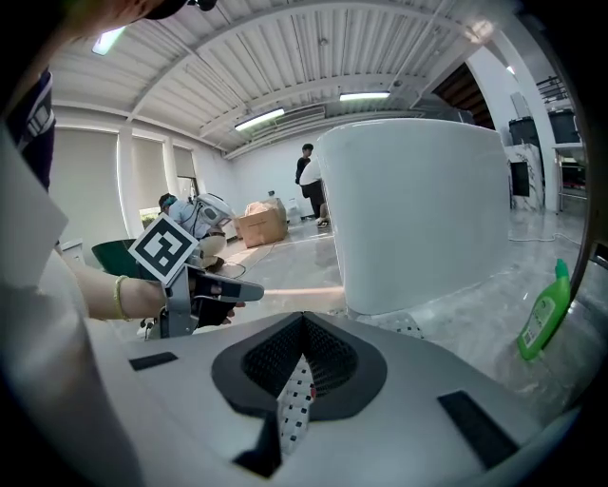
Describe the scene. A fisheye view shows a bright room with a white ribbed ceiling, a shiny grey floor and a large white curved object in the middle. A gripper holds a white piece with dark spots in the foreground, with a green bottle to the right and a black-and-white square marker on another device to the left. In the background, one person crouches near a cardboard box and another stands in dark clothes.
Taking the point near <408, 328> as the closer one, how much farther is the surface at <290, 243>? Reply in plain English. The camera's distance to the surface at <290, 243> is greater than its distance to the point near <408, 328> by 1.431 m.
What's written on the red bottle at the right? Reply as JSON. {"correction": "The bottle at the right is green, not red.", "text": "It has a pale label, but the writing is too small to read."}
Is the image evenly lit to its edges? No, the room is bright but the corners fall into black around the fisheye view.
